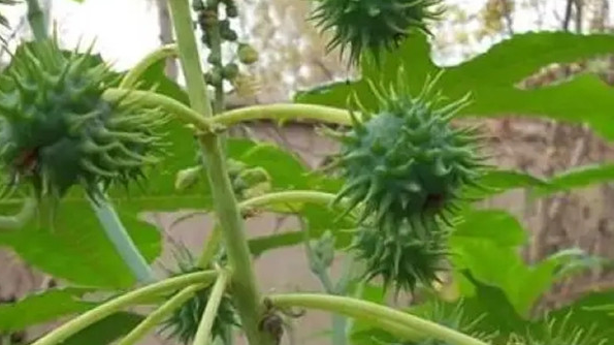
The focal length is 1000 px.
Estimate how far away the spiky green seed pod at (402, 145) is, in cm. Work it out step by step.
Opposite edges: (336, 162), (485, 162)
Real size ≈ 2.5 cm
Apparent size = 485 − 336 = 149 px
Depth = focal length × real size / apparent size = 1000 × 2.5 / 149 = 16.8 cm
